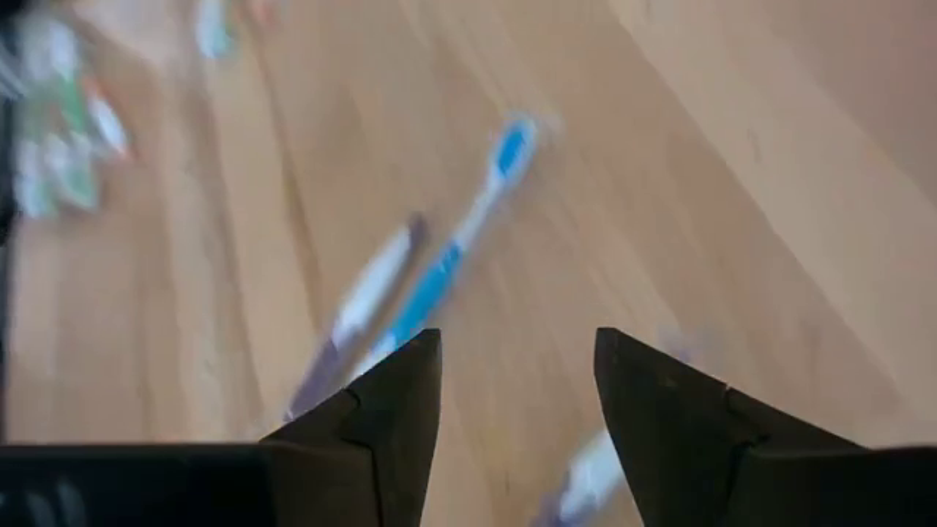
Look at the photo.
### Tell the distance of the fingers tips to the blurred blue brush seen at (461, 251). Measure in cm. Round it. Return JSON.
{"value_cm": 11}

